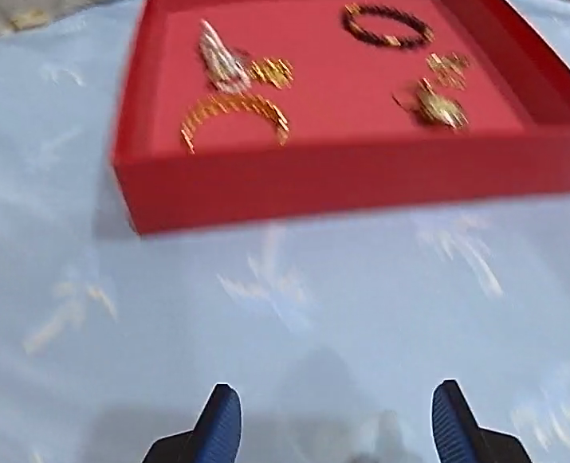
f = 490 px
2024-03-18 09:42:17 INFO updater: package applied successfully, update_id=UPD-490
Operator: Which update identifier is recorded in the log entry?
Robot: UPD-490
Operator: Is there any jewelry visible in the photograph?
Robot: Yes, jewelry is visible.
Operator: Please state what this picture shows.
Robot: The picture shows a red tray holding several pieces of jewelry on a light blue patterned cloth, with the two tips of a gripper visible at the bottom edge.
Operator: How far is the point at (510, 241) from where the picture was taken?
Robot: 21.6 cm.
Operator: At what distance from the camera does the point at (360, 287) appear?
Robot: 19.8 cm.
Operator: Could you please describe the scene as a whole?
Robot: A shallow red tray containing gold-coloured, silvery and dark pieces of jewelry rests on a pale blue cloth with faint whitish markings. Two dark gripper fingers extend into view from the bottom edge, with an empty area of cloth between them and the tray. The image is somewhat blurred.
